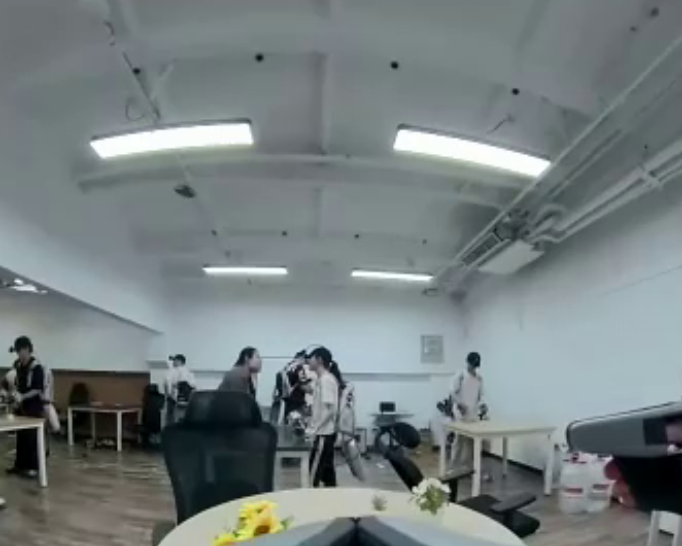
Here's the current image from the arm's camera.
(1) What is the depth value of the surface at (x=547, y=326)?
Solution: about 369.9 centimeters
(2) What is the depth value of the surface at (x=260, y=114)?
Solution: about 302.7 centimeters
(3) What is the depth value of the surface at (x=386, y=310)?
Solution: about 580.3 centimeters
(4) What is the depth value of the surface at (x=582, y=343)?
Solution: about 302.2 centimeters
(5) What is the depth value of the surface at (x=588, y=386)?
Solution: about 276.4 centimeters
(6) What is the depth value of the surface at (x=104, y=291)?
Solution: about 373.7 centimeters
